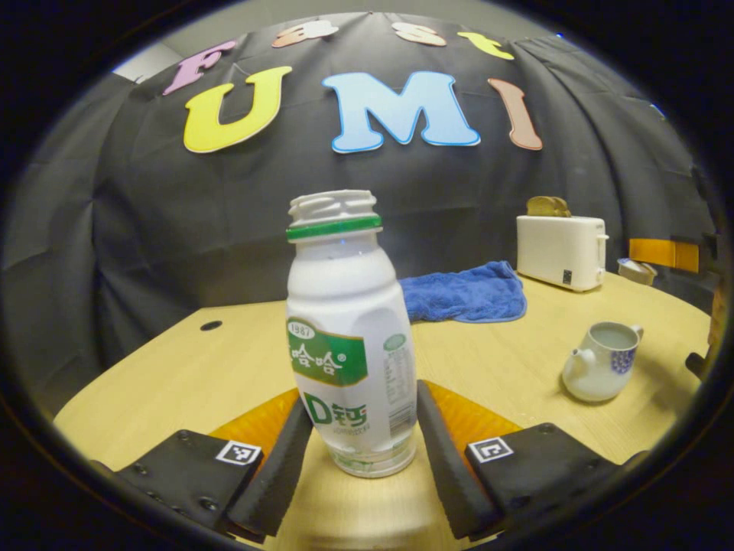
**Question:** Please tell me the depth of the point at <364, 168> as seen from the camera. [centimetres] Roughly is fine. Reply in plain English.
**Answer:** The point at <364, 168> is at a depth of 50 centimetres.

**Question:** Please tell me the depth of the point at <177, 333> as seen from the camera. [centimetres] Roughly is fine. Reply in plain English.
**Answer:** The point at <177, 333> is at a depth of 43 centimetres.

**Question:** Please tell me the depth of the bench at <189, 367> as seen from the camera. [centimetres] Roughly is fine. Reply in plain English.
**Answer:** The bench at <189, 367> is at a depth of 29 centimetres.

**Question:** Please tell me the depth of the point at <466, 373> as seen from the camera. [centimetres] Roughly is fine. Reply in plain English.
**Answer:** The point at <466, 373> is at a depth of 24 centimetres.

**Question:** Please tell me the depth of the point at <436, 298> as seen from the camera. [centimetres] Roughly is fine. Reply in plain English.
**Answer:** The point at <436, 298> is at a depth of 40 centimetres.

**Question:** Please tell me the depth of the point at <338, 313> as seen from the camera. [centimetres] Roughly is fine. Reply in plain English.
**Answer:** The point at <338, 313> is at a depth of 9 centimetres.

